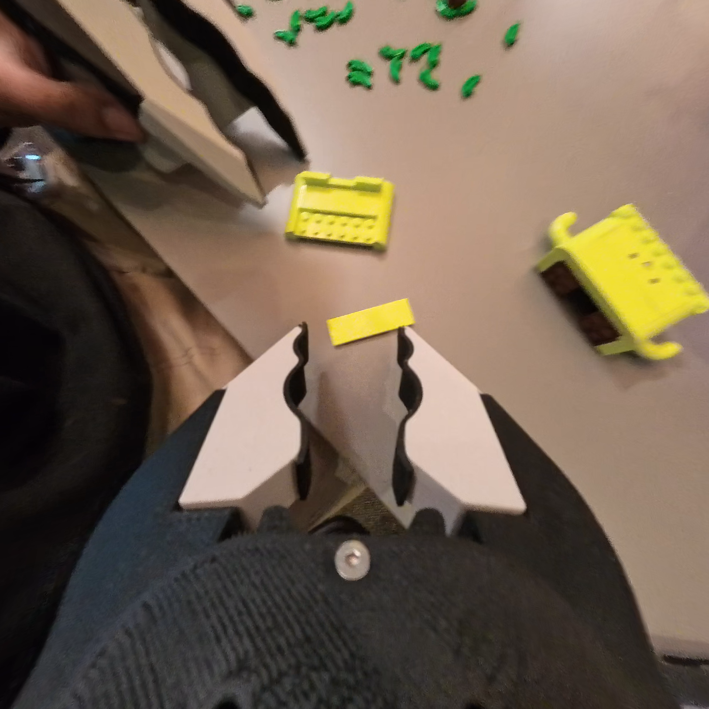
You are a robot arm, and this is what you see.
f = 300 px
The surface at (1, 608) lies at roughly 5 inches from the camera.
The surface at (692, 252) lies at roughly 7 inches from the camera.
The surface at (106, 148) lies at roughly 8 inches from the camera.
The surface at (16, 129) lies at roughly 9 inches from the camera.
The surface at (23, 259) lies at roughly 6 inches from the camera.
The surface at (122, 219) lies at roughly 10 inches from the camera.
